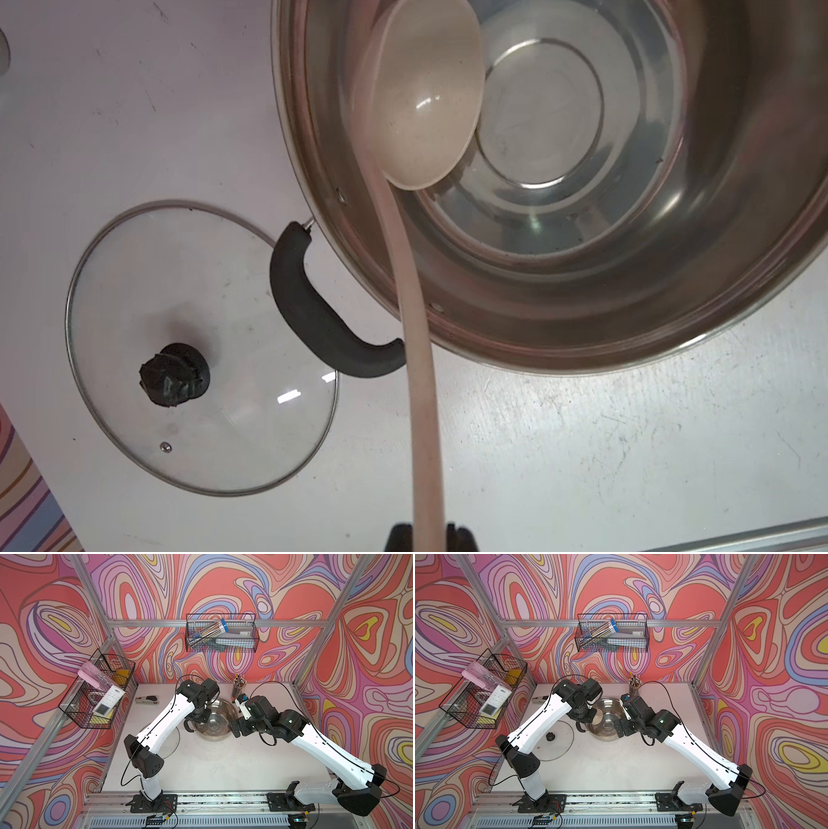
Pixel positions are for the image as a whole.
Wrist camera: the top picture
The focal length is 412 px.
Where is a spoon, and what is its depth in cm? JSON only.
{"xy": [427, 91], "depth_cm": 22.6}
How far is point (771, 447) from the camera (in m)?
0.327
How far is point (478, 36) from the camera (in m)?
0.216
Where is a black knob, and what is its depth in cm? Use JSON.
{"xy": [175, 376], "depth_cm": 31.0}
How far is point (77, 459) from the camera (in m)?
0.401
